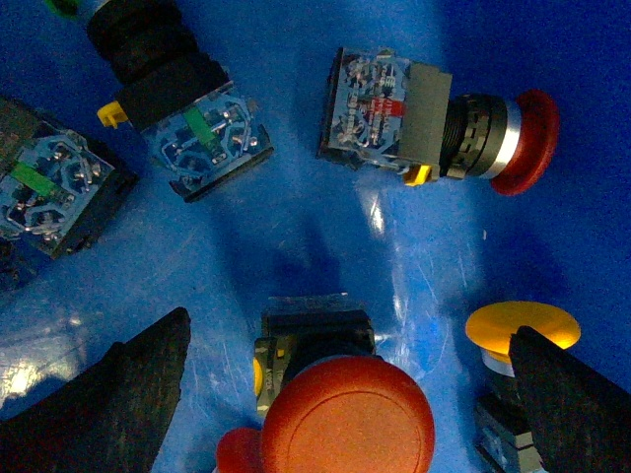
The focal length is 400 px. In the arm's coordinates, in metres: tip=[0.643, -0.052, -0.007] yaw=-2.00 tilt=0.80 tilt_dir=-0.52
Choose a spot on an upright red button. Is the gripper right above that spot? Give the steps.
Upright red button: at (347, 419)
Where the gripper would land: (339, 328)
Error right in the image ≈ -0.004 m
Error up in the image ≈ -0.020 m
Image right, in the arm's axes = (cos(yaw), sin(yaw)) = (cos(-2.00), sin(-2.00)) = (-0.416, -0.909)
Image up, in the arm's axes = (-sin(yaw), cos(yaw)) = (0.909, -0.416)
Move = error right * image right + error up * image up = -0.004 * (-0.416, -0.909) + (-0.020) * (0.909, -0.416) = (-0.017, 0.012) m
New position = tip + move = (0.643, -0.052) + (-0.017, 0.012) = (0.626, -0.040) m
Distance to move = sqrt((-0.017)^2 + 0.012^2) = 0.021 m
Lined up (within 0.02 m)? 0.021 >= 0.02, so no
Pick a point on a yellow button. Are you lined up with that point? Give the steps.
Yellow button: at (499, 320)
Where the gripper would land: (339, 328)
Error right in the image ≈ 0.065 m
Error up in the image ≈ 0.005 m
Image right, in the arm's axes = (cos(yaw), sin(yaw)) = (cos(-2.00), sin(-2.00)) = (-0.416, -0.909)
Image up, in the arm's axes = (-sin(yaw), cos(yaw)) = (0.909, -0.416)
Move = error right * image right + error up * image up = 0.065 * (-0.416, -0.909) + 0.005 * (0.909, -0.416) = (-0.022, -0.061) m
New position = tip + move = (0.643, -0.052) + (-0.022, -0.061) = (0.621, -0.113) m
Distance to move = sqrt((-0.022)^2 + (-0.061)^2) = 0.065 m
Lined up (within 0.02 m)? 0.065 >= 0.02, so no
